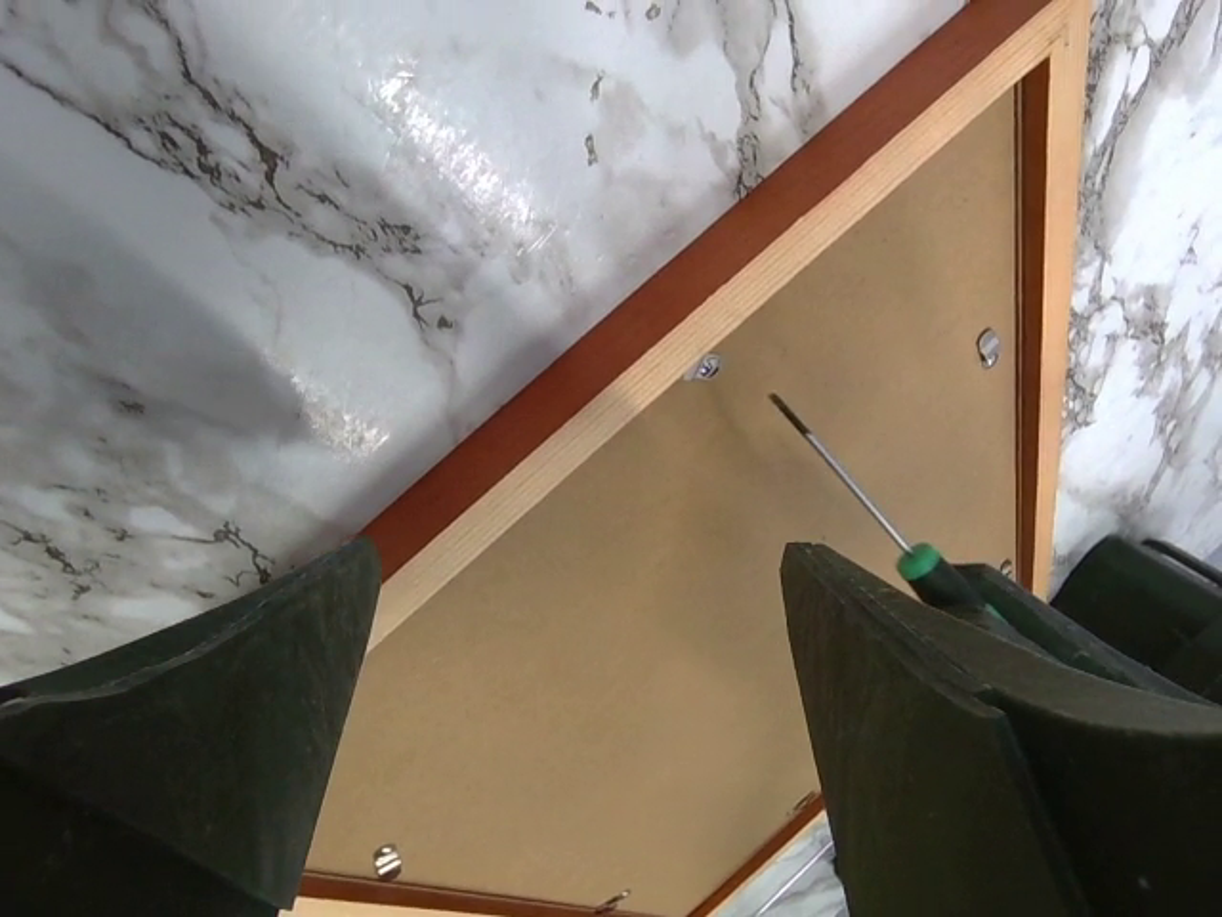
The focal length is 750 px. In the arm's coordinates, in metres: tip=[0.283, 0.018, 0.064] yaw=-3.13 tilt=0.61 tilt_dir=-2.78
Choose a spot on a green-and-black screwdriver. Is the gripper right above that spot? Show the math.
Green-and-black screwdriver: at (936, 581)
Spot straight below the gripper: (508, 473)
Offset right in the picture ≈ 0.072 m
Offset up in the picture ≈ -0.018 m
Picture right, in the arm's axes = (cos(yaw), sin(yaw)) = (cos(-3.13), sin(-3.13)) = (-1.000, -0.012)
Picture up, in the arm's axes = (-sin(yaw), cos(yaw)) = (0.012, -1.000)
Move = offset right × picture right + offset up × picture up = 0.072 × (-1.000, -0.012) + (-0.018) × (0.012, -1.000) = (-0.072, 0.017) m
New position = tip + move = (0.283, 0.018) + (-0.072, 0.017) = (0.211, 0.035) m
Length of the move = √((-0.072)² + 0.017²) = 0.074 m
Lined up (within 0.02 m)? 0.074 ≥ 0.02, so no
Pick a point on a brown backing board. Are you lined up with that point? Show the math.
Brown backing board: at (575, 730)
Spot straight below the gripper: (508, 473)
Offset right in the picture ≈ 0.018 m
Offset up in the picture ≈ -0.137 m
Picture right, in the arm's axes = (cos(yaw), sin(yaw)) = (cos(-3.13), sin(-3.13)) = (-1.000, -0.012)
Picture up, in the arm's axes = (-sin(yaw), cos(yaw)) = (0.012, -1.000)
Move = offset right × picture right + offset up × picture up = 0.018 × (-1.000, -0.012) + (-0.137) × (0.012, -1.000) = (-0.020, 0.137) m
New position = tip + move = (0.283, 0.018) + (-0.020, 0.137) = (0.263, 0.155) m
Length of the move = √((-0.020)² + 0.137²) = 0.138 m
Lined up (within 0.02 m)? 0.138 ≥ 0.02, so no
